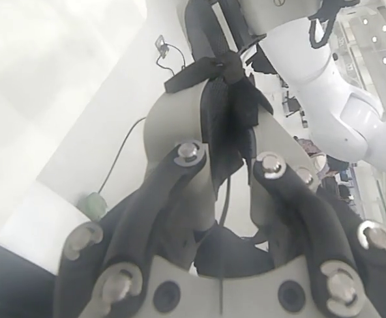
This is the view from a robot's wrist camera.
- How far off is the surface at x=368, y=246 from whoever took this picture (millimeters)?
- approximately 71 millimeters
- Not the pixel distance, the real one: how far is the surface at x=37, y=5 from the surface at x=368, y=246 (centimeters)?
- approximately 36.5 centimeters
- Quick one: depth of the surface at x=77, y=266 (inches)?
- approximately 3.2 inches
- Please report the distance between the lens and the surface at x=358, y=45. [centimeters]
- approximately 550.4 centimeters
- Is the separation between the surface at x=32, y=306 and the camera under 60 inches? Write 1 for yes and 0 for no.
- 1
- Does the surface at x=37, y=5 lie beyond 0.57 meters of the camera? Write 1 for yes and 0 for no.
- 0
